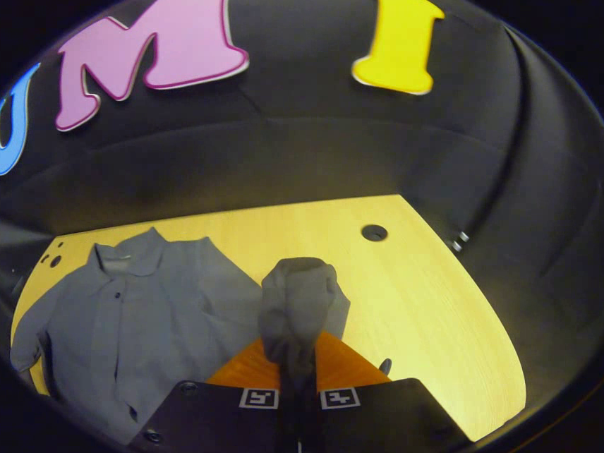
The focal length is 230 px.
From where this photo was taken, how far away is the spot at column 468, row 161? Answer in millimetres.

Around 468 millimetres

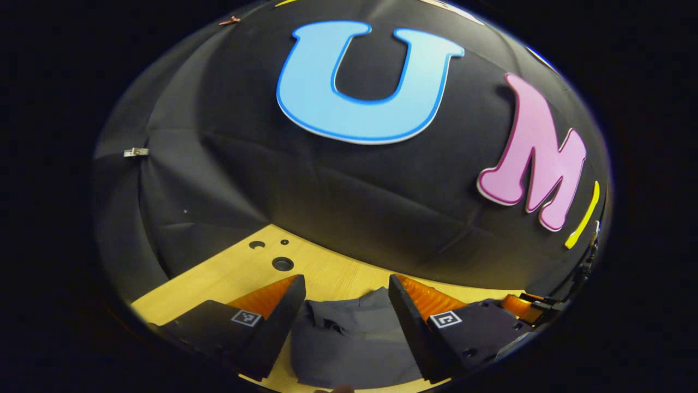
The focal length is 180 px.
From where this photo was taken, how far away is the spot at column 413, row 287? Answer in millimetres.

Around 113 millimetres

